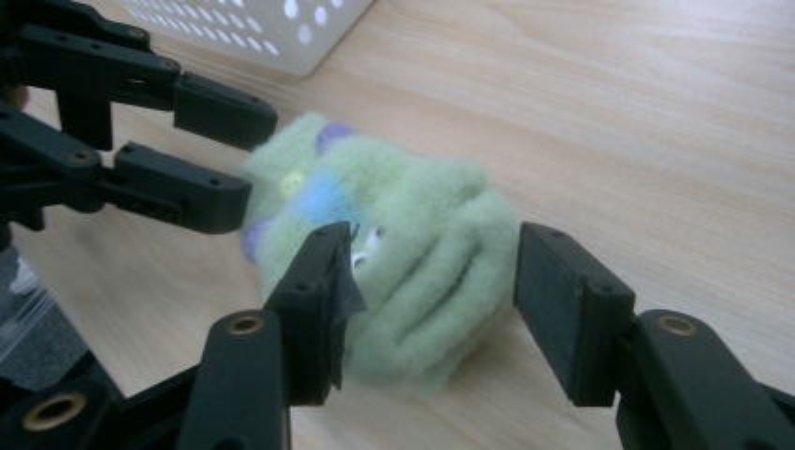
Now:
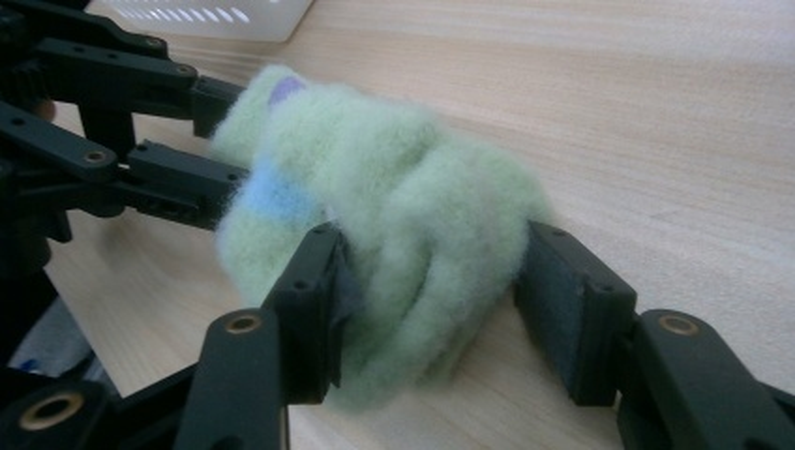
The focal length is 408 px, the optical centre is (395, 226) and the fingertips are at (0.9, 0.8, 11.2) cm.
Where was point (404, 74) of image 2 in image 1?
[418, 128]
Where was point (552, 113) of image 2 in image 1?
[540, 186]
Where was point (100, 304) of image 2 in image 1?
[92, 295]
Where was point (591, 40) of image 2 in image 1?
[572, 133]
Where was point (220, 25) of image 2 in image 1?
[245, 50]
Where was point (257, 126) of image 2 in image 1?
[295, 153]
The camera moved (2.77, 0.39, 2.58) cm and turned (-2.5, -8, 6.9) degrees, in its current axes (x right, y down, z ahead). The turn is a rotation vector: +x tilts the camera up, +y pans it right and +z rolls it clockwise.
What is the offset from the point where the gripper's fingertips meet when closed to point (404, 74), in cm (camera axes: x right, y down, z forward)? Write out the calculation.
Same point in image 1: (418, 128)
Lens distortion: small
Without the rotation = (418, 128) rotated by (2.5, 8, -6.9) degrees = (463, 102)
Shift in x = 463 − 404 = 59 px
Pixels from centre = 463 − 395 = 68 px
Depth = (focal length × move right − pixels from centre × move ahead) / shift = (408 × 2.77 − 68 × 2.58) / 59 = (1130.16 − 175.44) / 59 = 954.72 / 59 = 16.2 cm
Right of the camera = (x − centre x) × depth / focal length = (404 − 395) × 16.2 / 408 = 0.4 cm
Down from the camera = (y − centre y) × depth / focal length = (74 − 226) × 16.2 / 408 = -6.0 cm
Offset = (right, down, depth) − fingertips = (0.4, -6.0, 16.2) − (0.9, 0.8, 11.2) = (-0.5, -6.8, 5.0) cm
Is that point where the fingertips would close? no
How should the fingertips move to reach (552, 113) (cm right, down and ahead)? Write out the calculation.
Same point in image 1: (540, 186)
Lens distortion: small
Without the rotation = (540, 186) rotated by (2.5, 8, -6.9) degrees = (601, 143)
Shift in x = 601 − 552 = 49 px
Pixels from centre = 601 − 395 = 206 px
Depth = (focal length × move right − pixels from centre × move ahead) / shift = (408 × 2.77 − 206 × 2.58) / 49 = (1130.16 − 531.48) / 49 = 598.68 / 49 = 12.2 cm
Right of the camera = (x − centre x) × depth / focal length = (552 − 395) × 12.2 / 408 = 4.7 cm
Down from the camera = (y − centre y) × depth / focal length = (113 − 226) × 12.2 / 408 = -3.4 cm
Offset = (right, down, depth) − fingertips = (4.7, -3.4, 12.2) − (0.9, 0.8, 11.2) = (3.8, -4.2, 1.0) cm
Is that point where the fingertips would close? no
